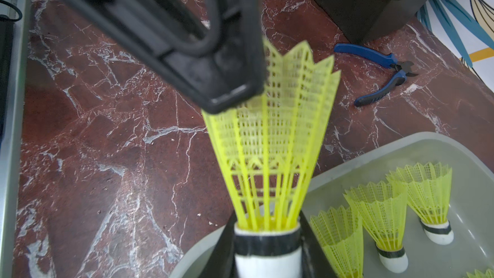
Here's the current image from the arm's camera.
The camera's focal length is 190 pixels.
Q: Question for the scene: gripper goes 2.1 cm ahead in its facing direction — is the neon yellow-green shuttlecock seen at (344, 253) still beyond it? Reply YES or NO.
A: YES
Q: Going by the picture from the wrist, should the gripper shift up or shift down to point at the neon yellow-green shuttlecock seen at (344, 253)? Answer in a sentence.
A: In the camera picture, the jaws need to travel toward the neon yellow-green shuttlecock seen at (344, 253) by going down.
Q: The grey tray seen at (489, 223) is how far from the camera, in centimetres? Round it. Answer in a sentence.
A: Measured from the camera, the grey tray is 22 cm away.
Q: Across and up/down, how far is the grey tray from where the TCP is pointing, in centimetres? Round it. Answer in a sentence.
A: For the TCP to aim directly at the grey tray, the required in-plane correction is 25 cm right and 12 cm down.
Q: How far do I need to slide sideways to line up with the neon yellow-green shuttlecock seen at (344, 253), in centimetres? Round it. Answer in a sentence.
A: In the left-right direction, the neon yellow-green shuttlecock seen at (344, 253) is displaced from the claw by 7 cm right.
